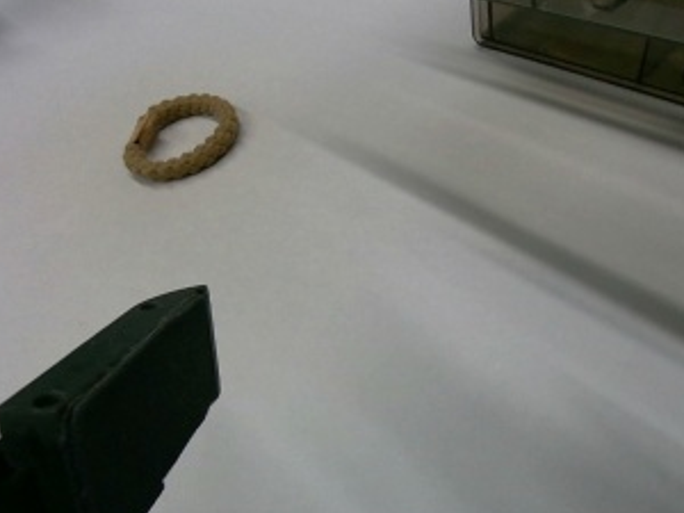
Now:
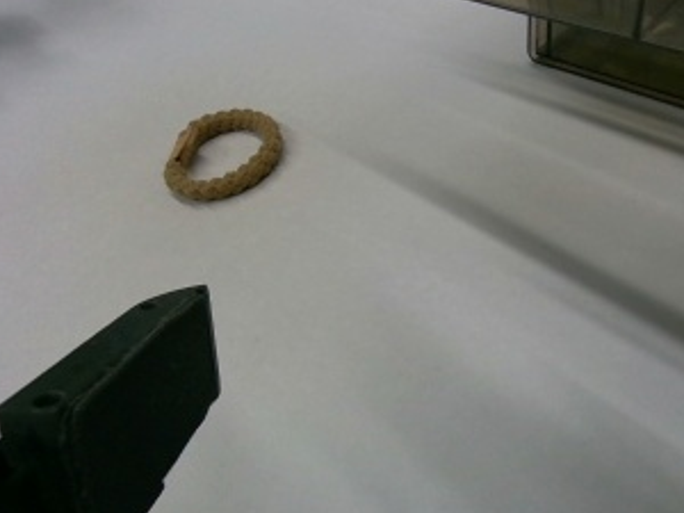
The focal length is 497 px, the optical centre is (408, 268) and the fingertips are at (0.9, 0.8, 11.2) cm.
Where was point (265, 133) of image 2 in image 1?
[222, 115]
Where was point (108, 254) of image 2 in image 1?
[69, 234]
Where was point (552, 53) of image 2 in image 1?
[495, 36]
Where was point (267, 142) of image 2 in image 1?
[223, 124]
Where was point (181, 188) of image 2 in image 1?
[139, 169]
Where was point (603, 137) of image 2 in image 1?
[540, 113]
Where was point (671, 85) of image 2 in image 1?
[602, 62]
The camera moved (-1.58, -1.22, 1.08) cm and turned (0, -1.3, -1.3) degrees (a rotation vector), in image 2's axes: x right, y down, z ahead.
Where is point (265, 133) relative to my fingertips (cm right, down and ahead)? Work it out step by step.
Match in image 1: (222, 115)
Lens distortion: small
Without the rotation = (222, 115) rotated by (0, 1.3, 1.3) degrees = (238, 112)
Disparity in x = 238 - 265 = -27 px
Pixels from centre = 238 - 408 = -170 px
Depth = (focal length × move right - pixels from centre × move ahead) / disparity = (497 × (-1.58) - (-170) × 1.08) / (-27) = (-785.26 - (-183.6)) / (-27) = -601.66 / (-27) = 22.3 cm
Right of the camera = (x - centre x) × depth / focal length = (265 - 408) × 22.3 / 497 = -6.4 cm
Down from the camera = (y - centre y) × depth / focal length = (133 - 268) × 22.3 / 497 = -6.1 cm
From the fingertips = (right, down, depth) - fingertips = (-6.4, -6.1, 22.3) - (0.9, 0.8, 11.2) = (-7.3, -6.9, 11.1) cm
Between the fingers? no
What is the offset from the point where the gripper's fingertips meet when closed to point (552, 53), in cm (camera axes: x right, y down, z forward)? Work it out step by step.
Match in image 1: (495, 36)
Lens distortion: small
Without the rotation = (495, 36) rotated by (0, 1.3, 1.3) degrees = (512, 37)
Disparity in x = 512 - 552 = -40 px
Pixels from centre = 512 - 408 = 104 px
Depth = (focal length × move right - pixels from centre × move ahead) / disparity = (497 × (-1.58) - 104 × 1.08) / (-40) = (-785.26 - 112.32) / (-40) = -897.58 / (-40) = 22.4 cm
Right of the camera ≈ 6.6 cm
Down from the camera ≈ -9.8 cm
From the fingertips = (right, down, depth) - fingertips = (6.6, -9.8, 22.4) - (0.9, 0.8, 11.2) = (5.7, -10.6, 11.2) cm
Between the fingers? no
